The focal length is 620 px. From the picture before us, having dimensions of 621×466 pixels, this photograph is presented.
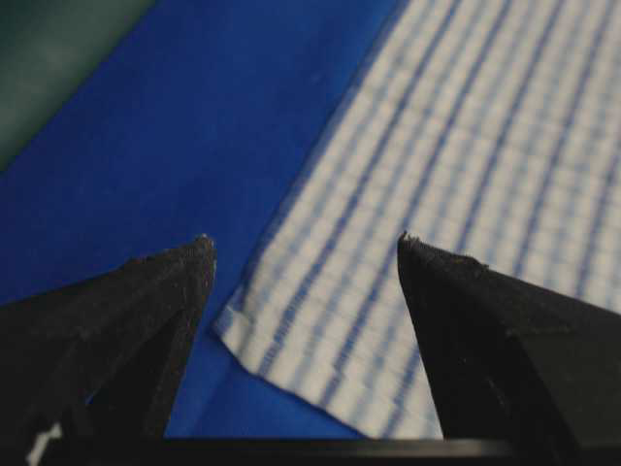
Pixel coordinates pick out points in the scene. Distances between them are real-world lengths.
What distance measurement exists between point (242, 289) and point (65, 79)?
171 millimetres

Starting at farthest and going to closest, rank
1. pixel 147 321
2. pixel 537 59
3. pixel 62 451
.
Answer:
pixel 537 59
pixel 147 321
pixel 62 451

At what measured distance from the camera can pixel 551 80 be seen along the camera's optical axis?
340 millimetres

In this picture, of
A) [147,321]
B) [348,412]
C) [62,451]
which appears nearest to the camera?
[62,451]

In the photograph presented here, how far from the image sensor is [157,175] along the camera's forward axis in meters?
0.321

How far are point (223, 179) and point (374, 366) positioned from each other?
0.123m

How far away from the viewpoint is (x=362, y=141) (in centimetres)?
32.6

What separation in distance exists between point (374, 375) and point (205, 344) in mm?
75

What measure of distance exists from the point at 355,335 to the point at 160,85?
18.6 centimetres

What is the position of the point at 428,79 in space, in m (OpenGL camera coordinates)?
(0.072, 0.084, -0.346)

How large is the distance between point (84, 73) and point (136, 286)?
278 millimetres

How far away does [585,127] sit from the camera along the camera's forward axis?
1.057 feet

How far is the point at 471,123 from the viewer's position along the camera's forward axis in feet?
1.075

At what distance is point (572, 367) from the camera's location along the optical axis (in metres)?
0.088

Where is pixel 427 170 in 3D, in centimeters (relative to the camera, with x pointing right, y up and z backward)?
(6.5, 3.0, -31.3)

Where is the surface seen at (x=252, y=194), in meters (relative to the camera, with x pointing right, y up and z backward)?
(-0.024, 0.017, -0.311)

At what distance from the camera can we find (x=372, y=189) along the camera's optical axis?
1.014ft

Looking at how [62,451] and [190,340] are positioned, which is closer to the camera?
[62,451]

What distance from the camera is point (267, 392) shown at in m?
0.260

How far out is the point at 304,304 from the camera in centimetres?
27.9

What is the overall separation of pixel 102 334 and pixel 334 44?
300 millimetres

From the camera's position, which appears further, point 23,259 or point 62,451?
point 23,259
